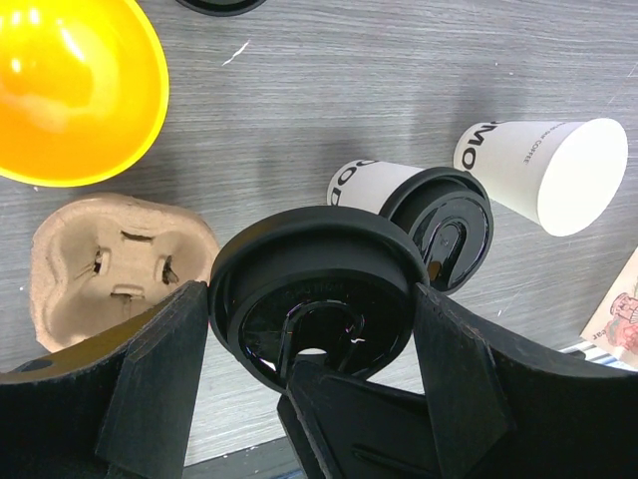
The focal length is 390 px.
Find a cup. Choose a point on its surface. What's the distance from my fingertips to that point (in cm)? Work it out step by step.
Where the fingertips would meet: pixel (311, 289), depth: about 14.9 cm
Cup: pixel (554, 172), depth: about 27.3 cm
Ahead = object depth - fingertip depth = 27.3 - 14.9 = 12.4 cm
Right of the fingertips: about 16.9 cm
Down from the fingertips: about -6.7 cm
Distance = sqrt(ahead^2 + right^2 + down^2) = sqrt(12.4^2 + 16.9^2 + (-6.7)^2) = 22.0 cm
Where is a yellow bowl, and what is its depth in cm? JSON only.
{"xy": [85, 70], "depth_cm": 22.2}
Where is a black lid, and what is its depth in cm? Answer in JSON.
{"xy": [440, 207], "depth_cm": 23.0}
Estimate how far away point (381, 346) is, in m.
0.157
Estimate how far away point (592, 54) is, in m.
0.393
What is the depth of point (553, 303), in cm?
52.9
